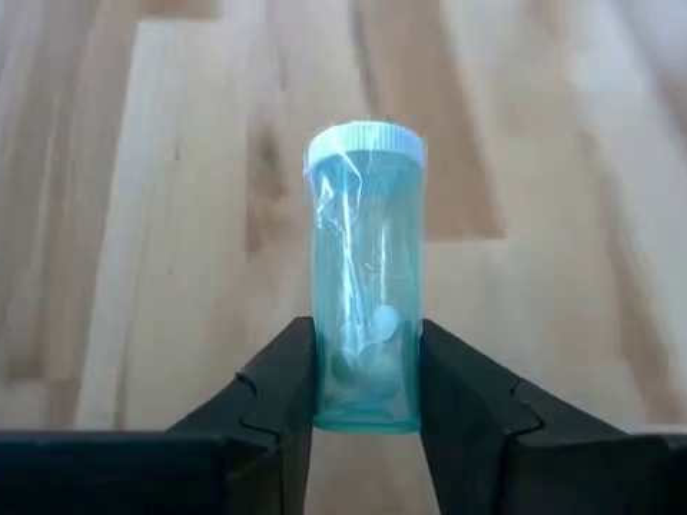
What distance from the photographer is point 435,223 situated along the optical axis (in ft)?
0.50

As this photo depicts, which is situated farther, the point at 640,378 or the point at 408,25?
the point at 408,25

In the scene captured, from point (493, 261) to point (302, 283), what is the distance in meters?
0.06

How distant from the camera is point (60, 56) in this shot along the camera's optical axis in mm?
158

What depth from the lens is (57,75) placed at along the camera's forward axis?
15.5cm

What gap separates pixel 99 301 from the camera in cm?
12.6

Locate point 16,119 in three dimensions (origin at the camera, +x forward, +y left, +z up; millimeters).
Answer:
(145, 106, 45)

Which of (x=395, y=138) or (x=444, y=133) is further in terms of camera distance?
(x=444, y=133)

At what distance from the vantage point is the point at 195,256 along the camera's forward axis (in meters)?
0.14

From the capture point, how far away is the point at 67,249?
13.0 centimetres

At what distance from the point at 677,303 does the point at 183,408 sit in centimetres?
15.6

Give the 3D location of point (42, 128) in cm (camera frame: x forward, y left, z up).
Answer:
(14.5, 9.7, 4.2)

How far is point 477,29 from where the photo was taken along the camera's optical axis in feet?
0.64

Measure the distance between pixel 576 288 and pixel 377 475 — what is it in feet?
0.28

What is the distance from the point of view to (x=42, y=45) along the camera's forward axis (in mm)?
159

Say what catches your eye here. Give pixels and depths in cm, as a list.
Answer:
- teal bottle (365, 279): 9.3 cm

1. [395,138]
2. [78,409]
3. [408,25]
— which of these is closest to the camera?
[395,138]

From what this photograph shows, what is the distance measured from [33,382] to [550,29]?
0.23 meters
